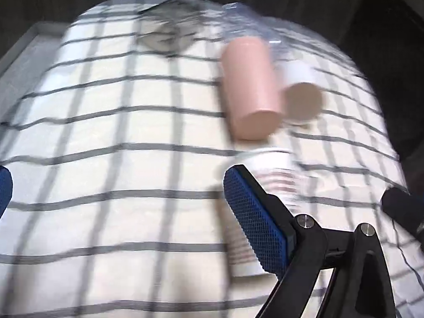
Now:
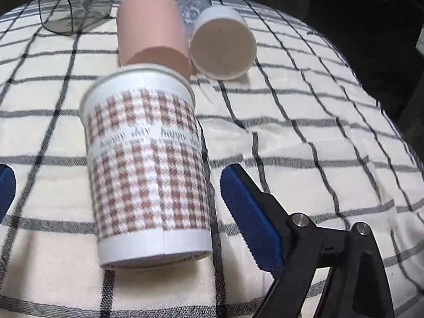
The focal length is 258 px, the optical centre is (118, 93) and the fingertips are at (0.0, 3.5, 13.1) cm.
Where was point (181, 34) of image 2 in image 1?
[277, 93]
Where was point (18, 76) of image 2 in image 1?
[128, 102]
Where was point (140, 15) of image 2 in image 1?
[249, 74]
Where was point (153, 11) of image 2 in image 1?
[259, 72]
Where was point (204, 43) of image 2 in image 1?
[288, 97]
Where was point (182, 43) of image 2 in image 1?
[277, 101]
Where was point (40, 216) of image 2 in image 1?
[182, 241]
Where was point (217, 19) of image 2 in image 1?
[302, 82]
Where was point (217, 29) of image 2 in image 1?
[300, 90]
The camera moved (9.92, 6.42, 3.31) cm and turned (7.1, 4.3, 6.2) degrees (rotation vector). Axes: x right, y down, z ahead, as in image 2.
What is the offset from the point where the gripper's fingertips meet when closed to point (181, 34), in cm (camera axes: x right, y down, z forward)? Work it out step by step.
Same point in image 1: (277, 93)
Lens distortion: noticeable, but triangulation still works here
Corrected for the turn = (277, 93) rotated by (-7.1, -4.3, -6.2) degrees = (253, 109)
Parallax in y = 109 - 34 = 75 px
Pixels from centre = 109 - 93 = 16 px
Depth = (focal length · move down - pixels from centre · move ahead) / parallax = (258 · 6.42 - 16 · 3.31) / 75 = (1656.36 - 52.96) / 75 = 1603.4 / 75 = 21.4 cm
Right of the camera ≈ 5.5 cm
Down from the camera ≈ -5.1 cm
From the fingertips = (right, down, depth) - fingertips = (5.5, -5.1, 21.4) - (0.0, 3.5, 13.1) = (5.5, -8.6, 8.3) cm
Between the fingers? no
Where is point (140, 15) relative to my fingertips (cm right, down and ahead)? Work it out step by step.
Same point in image 1: (249, 74)
Lens distortion: too large to triangulate
Depth by eye ≈ 22.8 cm
Right of the camera ≈ 2.0 cm
Down from the camera ≈ -7.1 cm
From the fingertips = (right, down, depth) - fingertips = (2.0, -7.1, 22.8) - (0.0, 3.5, 13.1) = (2.0, -10.6, 9.7) cm
Between the fingers? no
